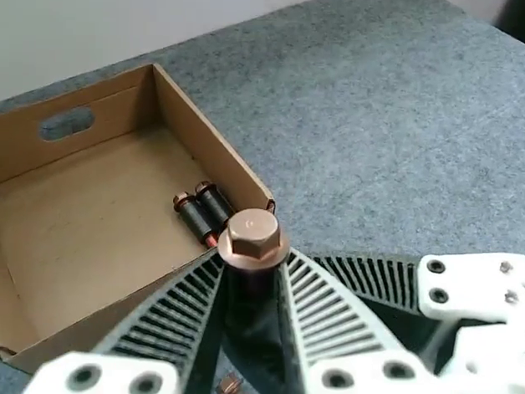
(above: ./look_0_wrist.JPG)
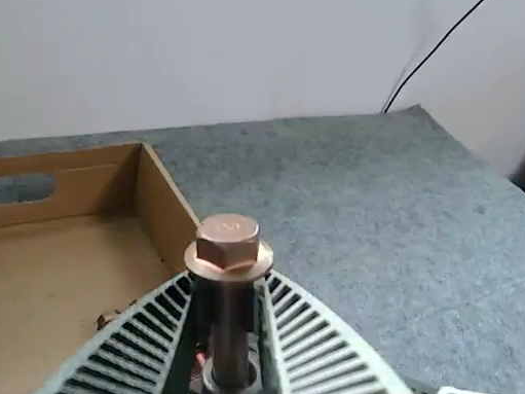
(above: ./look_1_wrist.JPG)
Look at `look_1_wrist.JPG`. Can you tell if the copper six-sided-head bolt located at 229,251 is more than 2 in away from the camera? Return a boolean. True
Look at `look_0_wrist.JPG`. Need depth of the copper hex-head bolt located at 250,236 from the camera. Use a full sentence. In camera coordinates, the copper hex-head bolt located at 250,236 has a depth of 4.3 in.
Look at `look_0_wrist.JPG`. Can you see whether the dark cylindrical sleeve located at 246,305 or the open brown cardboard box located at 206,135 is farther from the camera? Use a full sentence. Checking the dark cylindrical sleeve located at 246,305 against the open brown cardboard box located at 206,135, the farther from the camera turns out to be the open brown cardboard box.
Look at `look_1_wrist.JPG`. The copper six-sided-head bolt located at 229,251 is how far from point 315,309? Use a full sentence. Going straight from point 315,309 to the copper six-sided-head bolt located at 229,251 covers 1.0 in.
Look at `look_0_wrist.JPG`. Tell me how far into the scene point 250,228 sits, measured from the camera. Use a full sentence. From where the picture was taken, point 250,228 is about 4.4 in away.
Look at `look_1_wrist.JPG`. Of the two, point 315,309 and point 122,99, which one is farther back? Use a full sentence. Out of point 315,309 and point 122,99, the one further from the camera is point 122,99.
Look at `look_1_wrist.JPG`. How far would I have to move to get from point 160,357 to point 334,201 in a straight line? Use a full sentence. A string stretched from point 160,357 to point 334,201 would measure 16.2 in.
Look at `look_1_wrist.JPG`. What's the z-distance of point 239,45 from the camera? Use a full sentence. Point 239,45 appears at a camera distance of 19.2 in.
